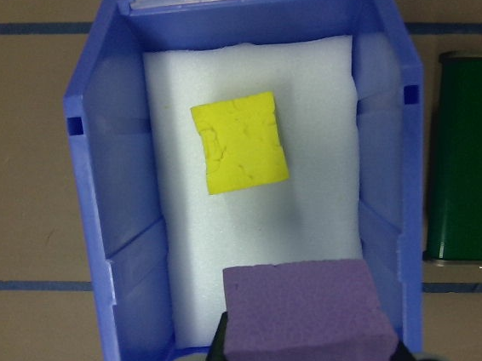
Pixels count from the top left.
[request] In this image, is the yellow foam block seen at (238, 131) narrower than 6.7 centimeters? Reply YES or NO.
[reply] YES
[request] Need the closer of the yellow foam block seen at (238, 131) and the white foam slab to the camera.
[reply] the yellow foam block
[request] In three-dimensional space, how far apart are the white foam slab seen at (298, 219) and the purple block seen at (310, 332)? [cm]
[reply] 20.6 centimeters
